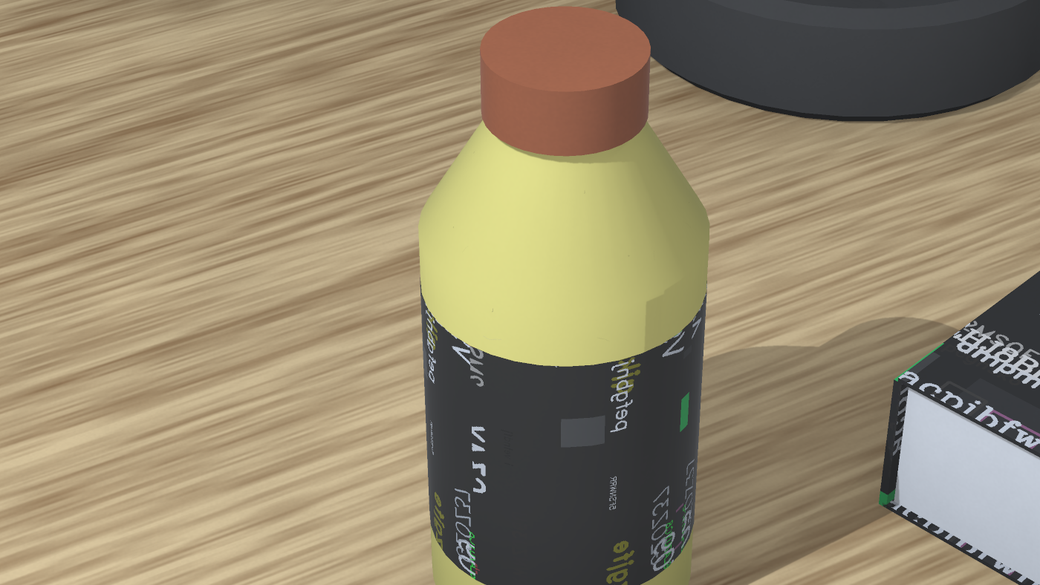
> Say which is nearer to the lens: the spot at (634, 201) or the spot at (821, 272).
the spot at (634, 201)
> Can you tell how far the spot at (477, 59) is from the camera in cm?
around 62.3 cm
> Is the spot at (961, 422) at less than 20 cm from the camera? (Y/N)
N
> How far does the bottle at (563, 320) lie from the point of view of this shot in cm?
around 38.3 cm
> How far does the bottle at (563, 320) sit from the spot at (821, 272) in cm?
around 16.9 cm
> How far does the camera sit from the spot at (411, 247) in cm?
around 54.7 cm
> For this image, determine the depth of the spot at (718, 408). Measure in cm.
around 49.5 cm
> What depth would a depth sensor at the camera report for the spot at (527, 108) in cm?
around 37.3 cm
